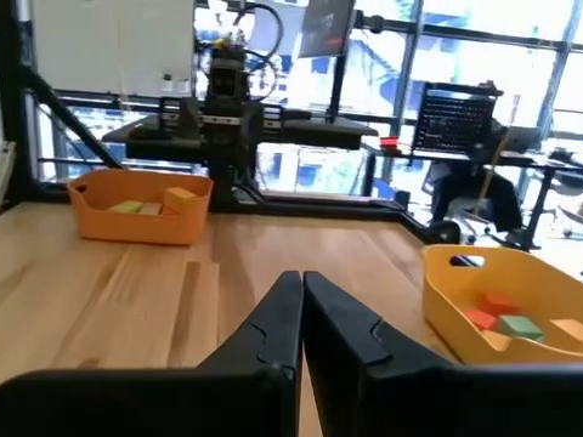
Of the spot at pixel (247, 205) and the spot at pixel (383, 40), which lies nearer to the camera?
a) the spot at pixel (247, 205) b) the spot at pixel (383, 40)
a
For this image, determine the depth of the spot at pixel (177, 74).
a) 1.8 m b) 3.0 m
b
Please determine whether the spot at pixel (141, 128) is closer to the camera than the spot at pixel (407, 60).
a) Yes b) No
a
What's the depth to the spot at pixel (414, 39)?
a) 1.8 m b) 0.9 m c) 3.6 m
c
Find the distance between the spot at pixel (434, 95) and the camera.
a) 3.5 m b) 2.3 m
b
